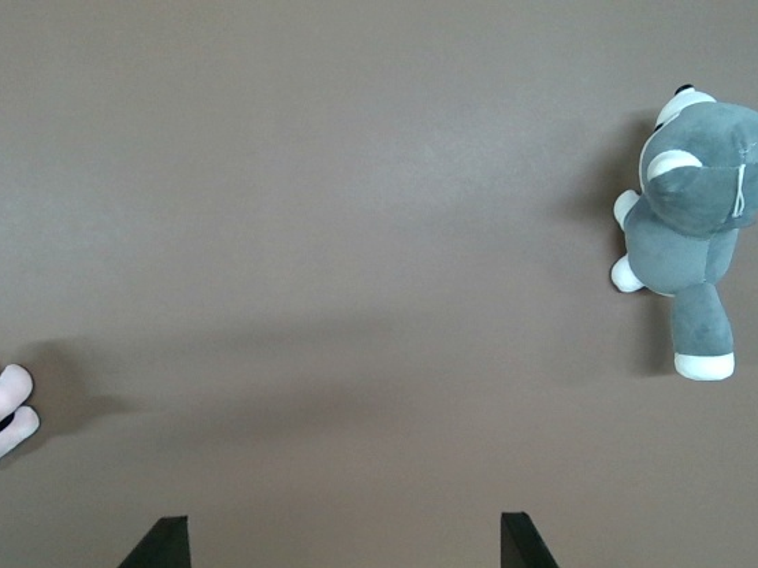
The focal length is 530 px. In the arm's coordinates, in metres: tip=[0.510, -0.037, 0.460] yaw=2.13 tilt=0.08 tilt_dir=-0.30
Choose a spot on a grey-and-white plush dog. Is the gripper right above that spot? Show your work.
Grey-and-white plush dog: at (716, 158)
Where the gripper would land: (391, 315)
Gap right in the image ≈ 0.275 m
Gap up in the image ≈ 0.152 m
Image right, in the arm's axes = (cos(yaw), sin(yaw)) = (cos(2.13), sin(2.13)) = (-0.531, 0.848)
Image up, in the arm's axes = (-sin(yaw), cos(yaw)) = (-0.848, -0.531)
Move = gap right × image right + gap up × image up = 0.275 × (-0.531, 0.848) + 0.152 × (-0.848, -0.531) = (-0.275, 0.152) m
Goal = tip + move = (0.510, -0.037) + (-0.275, 0.152) = (0.235, 0.115) m
Distance to move = √((-0.275)² + 0.152²) = 0.314 m
Lined up (within 0.02 m)? 0.314 ≥ 0.02, so no
